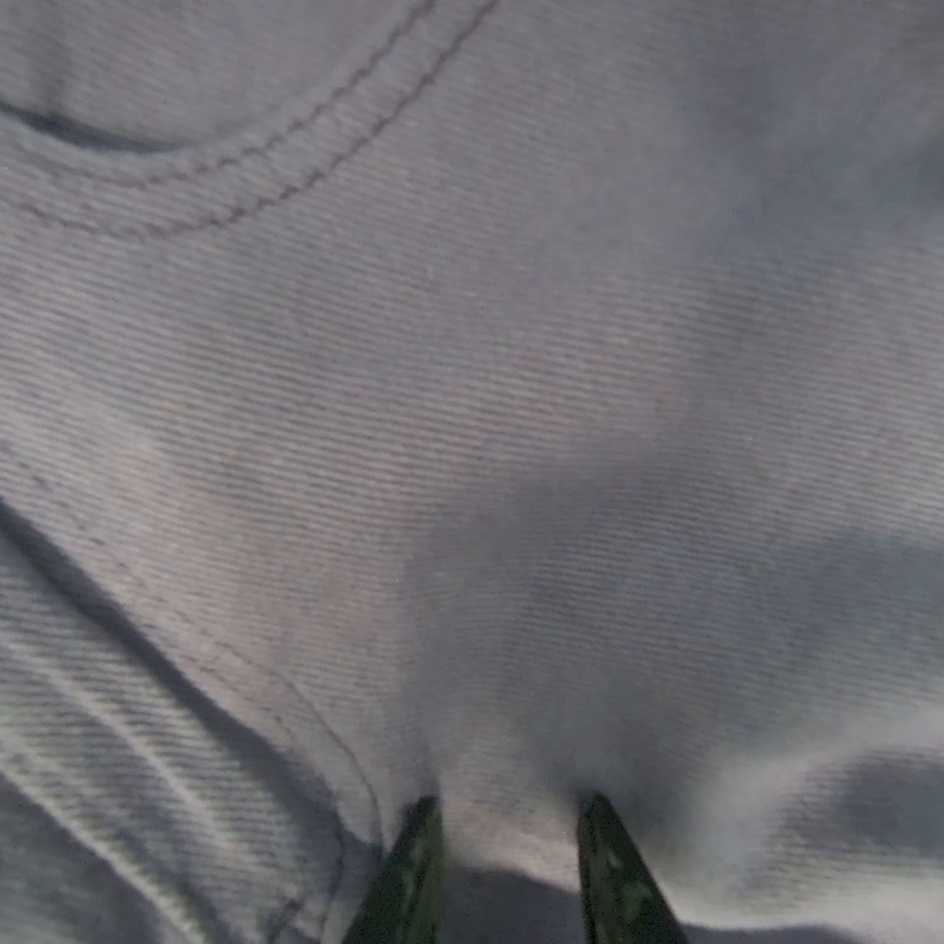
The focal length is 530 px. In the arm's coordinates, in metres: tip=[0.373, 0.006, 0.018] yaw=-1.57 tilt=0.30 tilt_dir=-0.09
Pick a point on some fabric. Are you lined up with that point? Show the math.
Fabric: pixel (640, 401)
Spot straight below the gripper: (503, 798)
Gap right in the image ≈ 0.024 m
Gap up in the image ≈ 0.068 m
Image right, in the arm's axes = (cos(yaw), sin(yaw)) = (cos(-1.57), sin(-1.57)) = (0.001, -1.000)
Image up, in the arm's axes = (-sin(yaw), cos(yaw)) = (1.000, 0.001)
Move = gap right × image right + gap up × image up = 0.024 × (0.001, -1.000) + 0.068 × (1.000, 0.001) = (0.068, -0.024) m
Target = tip + move = (0.373, 0.006) + (0.068, -0.024) = (0.441, -0.018) m
Distance to move = √(0.068² + (-0.024)²) = 0.072 m
Lined up (within 0.02 m)? 0.072 ≥ 0.02, so no
